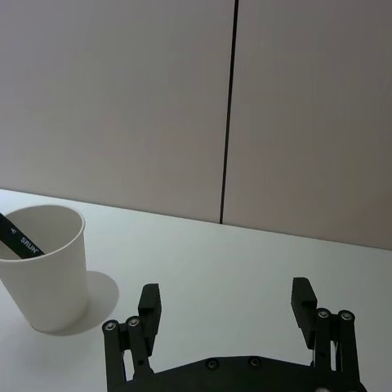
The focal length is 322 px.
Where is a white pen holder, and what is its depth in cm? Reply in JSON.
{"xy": [37, 266], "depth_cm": 30.6}
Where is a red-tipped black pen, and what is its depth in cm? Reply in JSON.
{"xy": [1, 225], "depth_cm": 32.3}
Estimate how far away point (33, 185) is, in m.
0.59
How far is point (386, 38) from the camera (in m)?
0.39
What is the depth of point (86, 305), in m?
0.39
